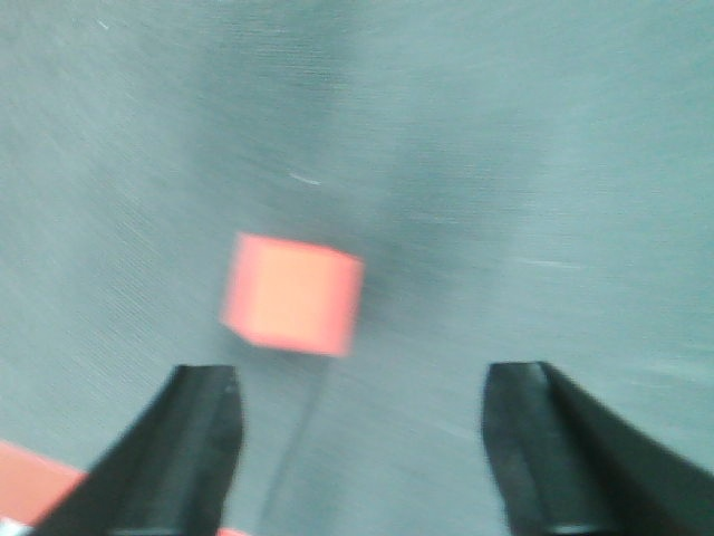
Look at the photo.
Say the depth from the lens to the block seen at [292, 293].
195 mm
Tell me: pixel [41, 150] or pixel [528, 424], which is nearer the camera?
Pixel [528, 424]
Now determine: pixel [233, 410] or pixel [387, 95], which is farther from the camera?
Pixel [387, 95]
